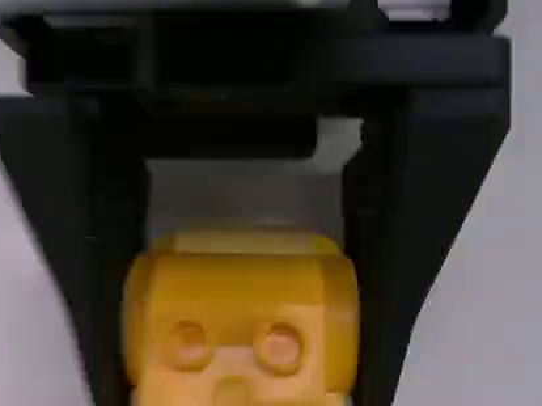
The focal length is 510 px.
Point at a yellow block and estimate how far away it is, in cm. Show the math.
Location: (241, 321)
Endpoints: (133, 401), (345, 403)
Size in the image = √((345 - 133)² + (403 - 401)²) = 212 px
Actual size ≈ 4.0 cm
Depth = focal length × actual size / size in the image = 510 × 4.0 / 212 = 9.6 cm
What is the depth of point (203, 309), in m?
0.094
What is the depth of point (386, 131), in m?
0.103
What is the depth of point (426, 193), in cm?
9.5
